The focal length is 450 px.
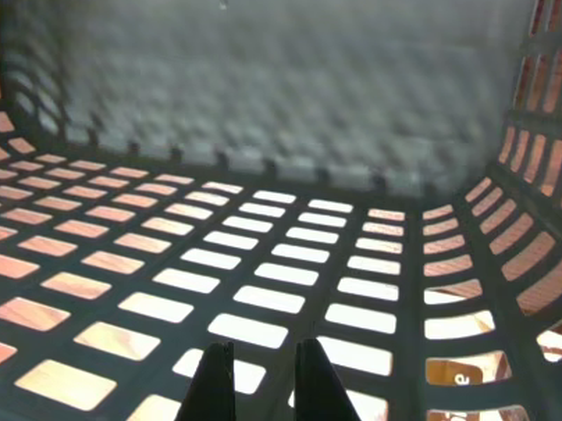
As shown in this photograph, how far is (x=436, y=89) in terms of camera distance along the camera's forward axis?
0.266m

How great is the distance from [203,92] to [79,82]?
0.102 meters

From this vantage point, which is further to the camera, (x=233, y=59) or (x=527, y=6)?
(x=233, y=59)

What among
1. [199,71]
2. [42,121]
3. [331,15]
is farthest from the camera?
[42,121]

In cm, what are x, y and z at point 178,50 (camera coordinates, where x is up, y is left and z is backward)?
(11.0, 7.0, -30.9)

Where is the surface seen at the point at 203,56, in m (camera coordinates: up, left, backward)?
(0.105, 0.052, -0.305)

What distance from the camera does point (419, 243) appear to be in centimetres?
23.9

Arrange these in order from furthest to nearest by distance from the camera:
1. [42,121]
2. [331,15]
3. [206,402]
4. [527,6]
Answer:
[42,121] → [331,15] → [527,6] → [206,402]

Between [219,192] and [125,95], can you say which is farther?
[125,95]

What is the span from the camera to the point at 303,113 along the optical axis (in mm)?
293

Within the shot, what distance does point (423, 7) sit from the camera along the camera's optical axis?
0.258 m

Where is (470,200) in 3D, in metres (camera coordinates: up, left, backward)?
(0.006, -0.108, -0.260)

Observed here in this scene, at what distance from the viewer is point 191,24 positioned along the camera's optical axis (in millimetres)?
302

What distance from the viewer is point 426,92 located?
268 millimetres

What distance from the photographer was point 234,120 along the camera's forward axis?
0.308 metres

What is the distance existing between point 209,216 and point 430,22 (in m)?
0.168

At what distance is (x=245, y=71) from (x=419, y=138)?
0.393ft

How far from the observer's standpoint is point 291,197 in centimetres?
28.9

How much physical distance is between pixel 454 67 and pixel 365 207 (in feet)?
0.312

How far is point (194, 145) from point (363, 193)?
124mm

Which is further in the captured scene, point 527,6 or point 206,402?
point 527,6

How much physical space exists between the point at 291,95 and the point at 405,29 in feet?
0.256

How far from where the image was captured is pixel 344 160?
0.959ft
